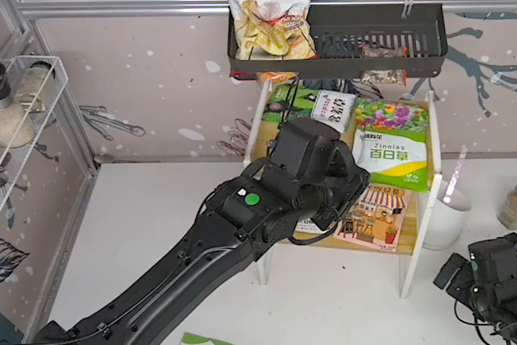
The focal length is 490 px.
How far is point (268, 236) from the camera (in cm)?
52.2
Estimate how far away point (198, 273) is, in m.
0.481
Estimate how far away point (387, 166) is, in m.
0.749
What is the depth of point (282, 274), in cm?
101.9
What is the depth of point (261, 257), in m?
0.545
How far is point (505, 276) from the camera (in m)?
0.699
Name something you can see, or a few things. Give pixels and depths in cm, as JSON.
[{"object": "amber small bottle", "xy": [514, 210], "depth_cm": 105.1}, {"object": "white cup", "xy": [449, 208], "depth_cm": 92.2}, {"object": "pink straw spoon", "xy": [454, 180], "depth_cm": 103.4}]
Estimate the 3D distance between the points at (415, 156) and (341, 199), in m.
0.179
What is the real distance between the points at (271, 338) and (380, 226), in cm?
29.6
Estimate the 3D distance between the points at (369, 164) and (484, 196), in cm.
52.7
